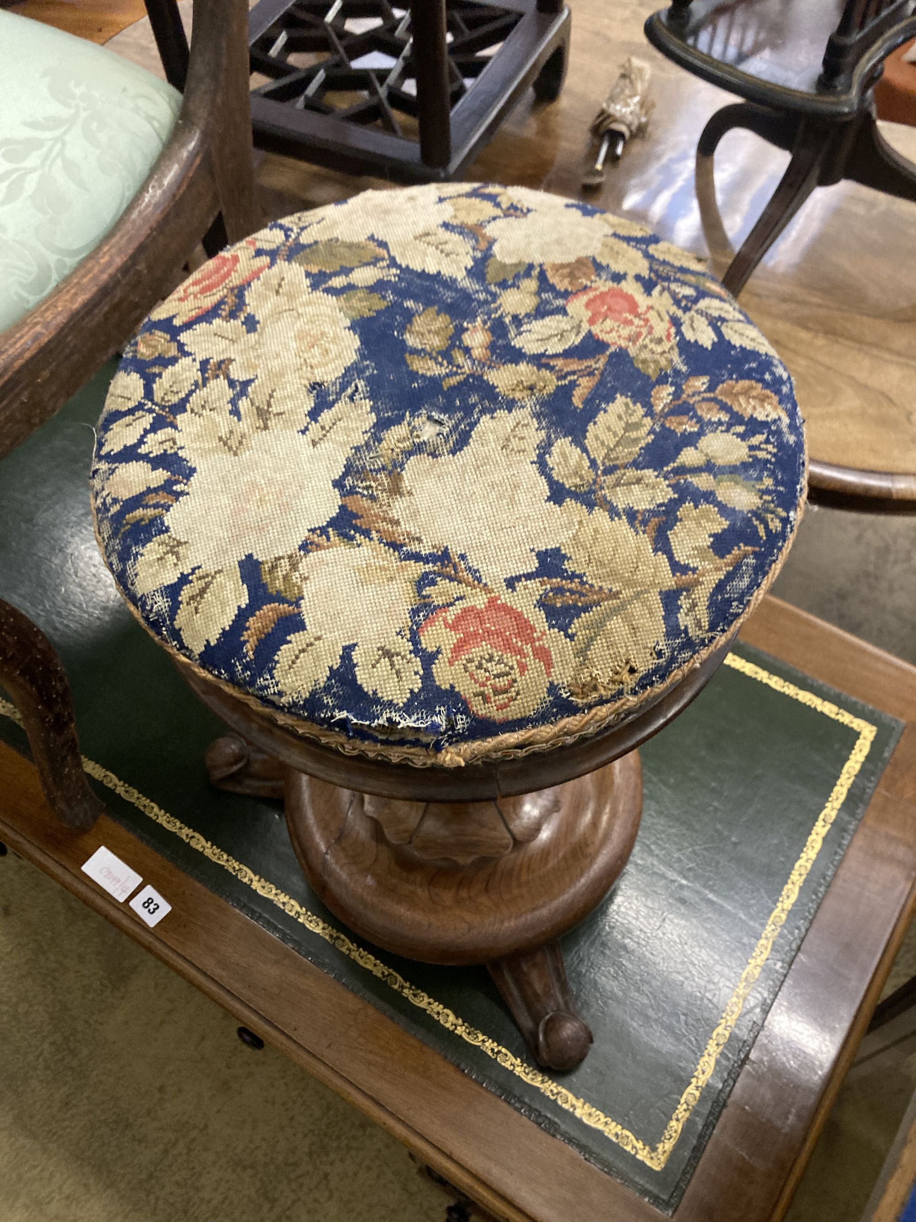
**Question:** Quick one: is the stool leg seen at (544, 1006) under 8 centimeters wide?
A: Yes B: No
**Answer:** A: Yes

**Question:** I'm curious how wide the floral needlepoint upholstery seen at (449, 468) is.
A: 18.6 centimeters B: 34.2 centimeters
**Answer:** B: 34.2 centimeters

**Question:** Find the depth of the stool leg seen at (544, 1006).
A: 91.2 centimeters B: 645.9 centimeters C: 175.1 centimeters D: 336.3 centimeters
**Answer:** A: 91.2 centimeters

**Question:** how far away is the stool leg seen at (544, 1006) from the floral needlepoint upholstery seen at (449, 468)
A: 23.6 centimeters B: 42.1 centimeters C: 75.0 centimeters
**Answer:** B: 42.1 centimeters

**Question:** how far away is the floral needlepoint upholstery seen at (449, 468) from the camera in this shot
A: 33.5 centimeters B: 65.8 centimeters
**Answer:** B: 65.8 centimeters

